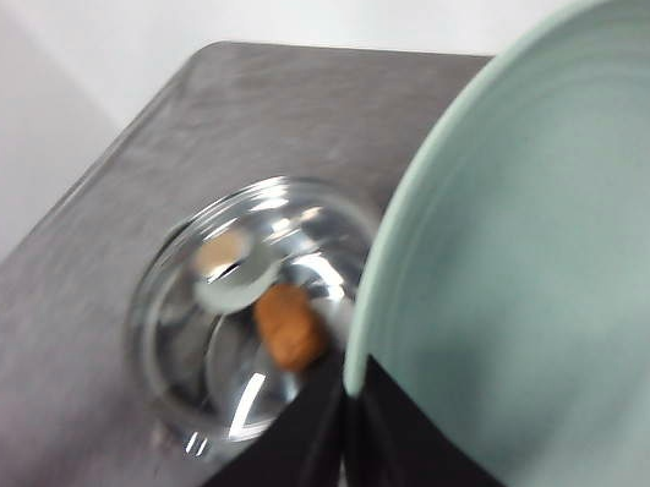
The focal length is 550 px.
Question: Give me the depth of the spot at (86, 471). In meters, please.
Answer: About 0.580 m

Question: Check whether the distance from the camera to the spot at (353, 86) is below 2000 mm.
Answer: Yes

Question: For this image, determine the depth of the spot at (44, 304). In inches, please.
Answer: About 30.1 in

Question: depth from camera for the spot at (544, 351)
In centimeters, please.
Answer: About 16.9 cm

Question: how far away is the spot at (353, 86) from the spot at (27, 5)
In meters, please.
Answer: About 0.963 m

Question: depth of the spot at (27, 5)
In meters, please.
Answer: About 1.325 m

